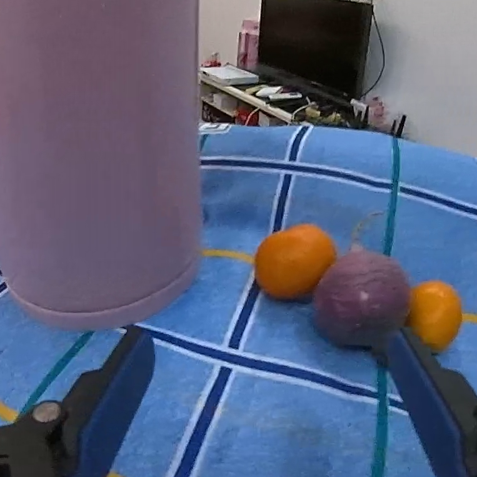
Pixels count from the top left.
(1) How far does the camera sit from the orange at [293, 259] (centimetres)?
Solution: 20.1cm from the camera.
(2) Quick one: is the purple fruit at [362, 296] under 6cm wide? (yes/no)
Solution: yes
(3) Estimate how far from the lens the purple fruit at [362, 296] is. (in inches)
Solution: About 6.7in from the camera.
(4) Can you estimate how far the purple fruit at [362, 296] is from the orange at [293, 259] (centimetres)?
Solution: Approximately 4.5cm.
